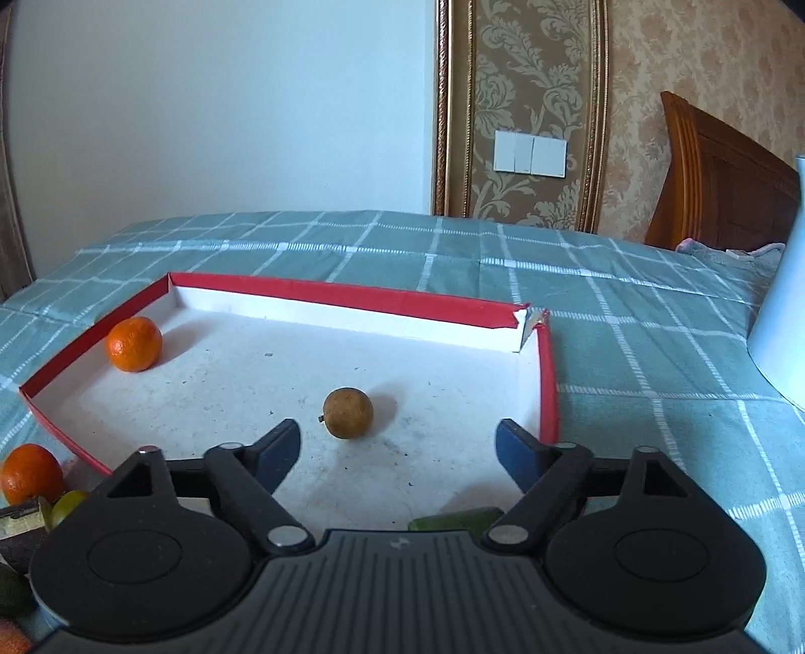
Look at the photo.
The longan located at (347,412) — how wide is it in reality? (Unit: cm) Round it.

Just about 3 centimetres.

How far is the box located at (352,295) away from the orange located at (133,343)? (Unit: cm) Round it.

Close to 16 centimetres.

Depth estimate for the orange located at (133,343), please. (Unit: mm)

Approximately 214 millimetres.

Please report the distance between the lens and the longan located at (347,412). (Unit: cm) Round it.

Its depth is about 18 centimetres.

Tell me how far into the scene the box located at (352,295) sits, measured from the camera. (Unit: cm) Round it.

27 centimetres from the camera.

